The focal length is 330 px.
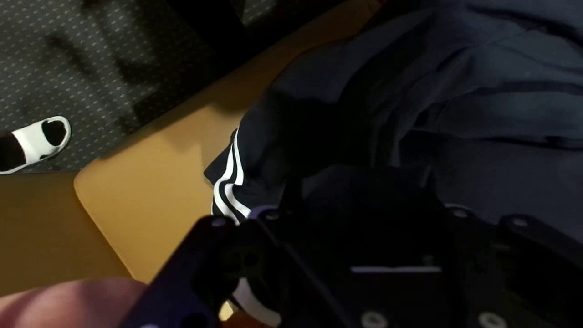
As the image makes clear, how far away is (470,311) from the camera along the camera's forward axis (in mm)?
72

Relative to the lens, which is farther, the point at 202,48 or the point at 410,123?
the point at 202,48

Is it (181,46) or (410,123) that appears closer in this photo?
(410,123)

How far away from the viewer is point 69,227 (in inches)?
19.58

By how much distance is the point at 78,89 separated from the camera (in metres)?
1.007

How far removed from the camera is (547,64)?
8.14 inches

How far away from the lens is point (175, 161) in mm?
519

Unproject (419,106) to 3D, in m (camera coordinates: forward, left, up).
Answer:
(0.219, -0.082, 0.038)

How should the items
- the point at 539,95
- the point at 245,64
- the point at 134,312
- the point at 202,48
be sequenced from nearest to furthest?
the point at 134,312 < the point at 539,95 < the point at 245,64 < the point at 202,48

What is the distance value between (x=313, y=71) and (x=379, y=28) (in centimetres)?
6.4

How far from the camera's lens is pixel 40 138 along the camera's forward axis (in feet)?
3.112

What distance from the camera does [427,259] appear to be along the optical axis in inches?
4.69

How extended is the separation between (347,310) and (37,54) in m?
1.280

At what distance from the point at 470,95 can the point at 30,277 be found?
50.2 centimetres

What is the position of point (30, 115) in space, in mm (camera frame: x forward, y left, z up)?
(1013, 797, 148)

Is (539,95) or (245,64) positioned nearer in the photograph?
(539,95)

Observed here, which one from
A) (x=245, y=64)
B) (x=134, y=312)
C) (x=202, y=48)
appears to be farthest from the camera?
(x=202, y=48)

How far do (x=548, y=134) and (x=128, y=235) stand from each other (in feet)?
1.823

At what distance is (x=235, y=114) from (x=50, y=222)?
0.993 ft

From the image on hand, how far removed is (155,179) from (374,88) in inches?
15.71

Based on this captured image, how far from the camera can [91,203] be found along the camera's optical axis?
0.544m

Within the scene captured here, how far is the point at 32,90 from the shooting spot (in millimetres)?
1013

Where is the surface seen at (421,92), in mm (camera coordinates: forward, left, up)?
(220, -84, 47)
